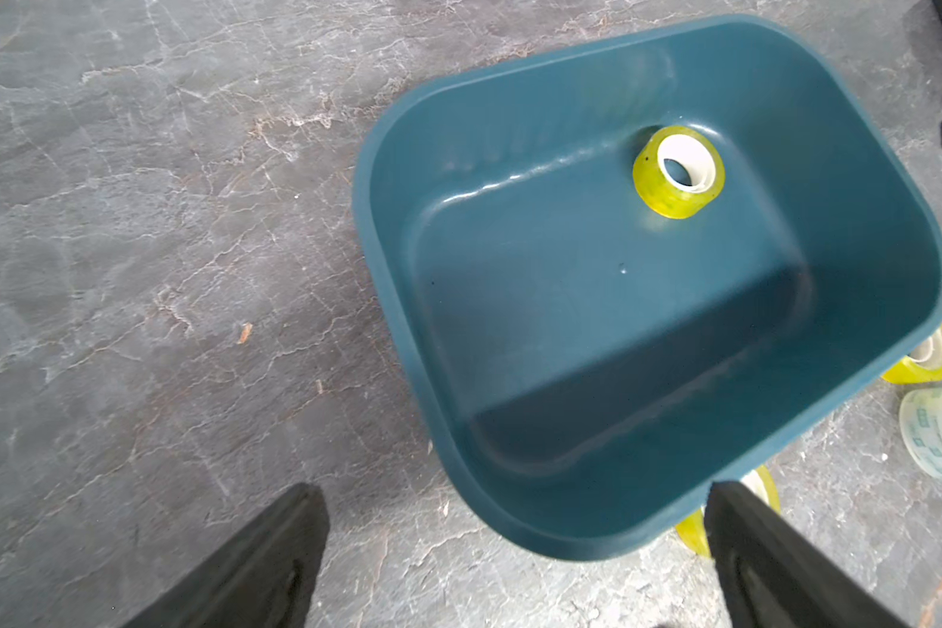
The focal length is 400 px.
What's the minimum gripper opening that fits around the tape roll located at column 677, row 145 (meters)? about 0.051 metres
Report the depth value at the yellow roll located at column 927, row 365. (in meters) about 0.228 metres
